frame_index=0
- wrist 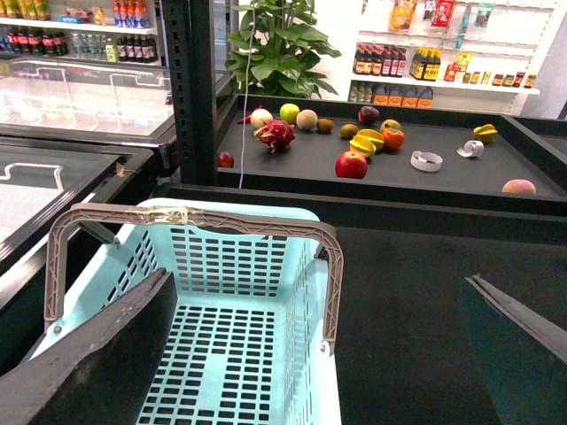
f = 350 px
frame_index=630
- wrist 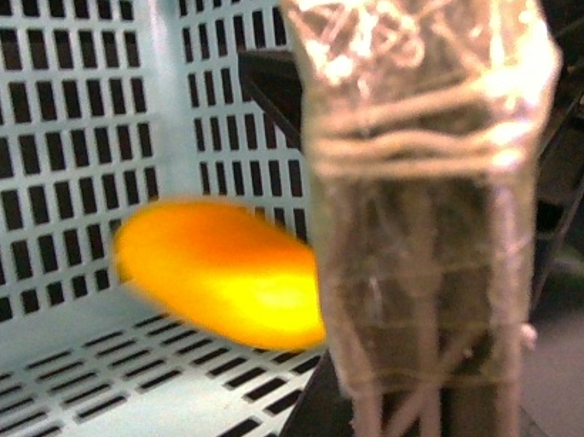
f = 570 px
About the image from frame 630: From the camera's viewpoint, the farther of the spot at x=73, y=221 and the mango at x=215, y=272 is the spot at x=73, y=221.
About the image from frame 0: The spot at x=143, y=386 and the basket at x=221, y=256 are 21.0in apart.
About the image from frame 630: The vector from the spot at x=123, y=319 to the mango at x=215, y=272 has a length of 4.1in.
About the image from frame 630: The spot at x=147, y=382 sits 10.7in from the camera.
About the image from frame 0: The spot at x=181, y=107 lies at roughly 30.5in from the camera.
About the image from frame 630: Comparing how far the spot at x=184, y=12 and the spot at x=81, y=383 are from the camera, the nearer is the spot at x=81, y=383.
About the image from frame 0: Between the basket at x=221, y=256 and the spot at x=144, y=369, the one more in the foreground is the spot at x=144, y=369.
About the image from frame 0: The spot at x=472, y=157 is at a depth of 52.8in.
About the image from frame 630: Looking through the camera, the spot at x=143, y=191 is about 13.5in away.
